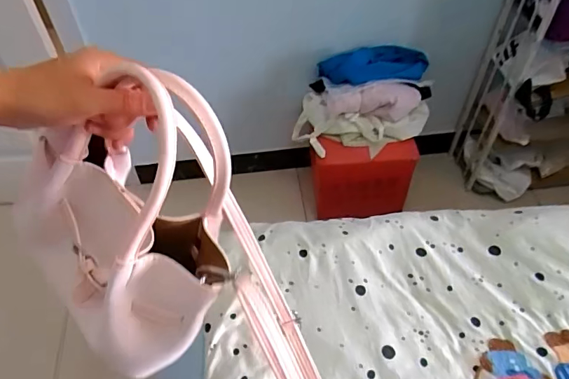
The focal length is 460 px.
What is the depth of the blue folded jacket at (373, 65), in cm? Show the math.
Endpoints: (317, 68), (428, 61)
True span ≈ 31.2 cm
Apparent span = sqrt((428 - 317)^2 + (68 - 61)^2) = 111 px
Distance from the camera = focal length * true span / apparent span = 460 * 31.2 / 111 = 129.3 cm
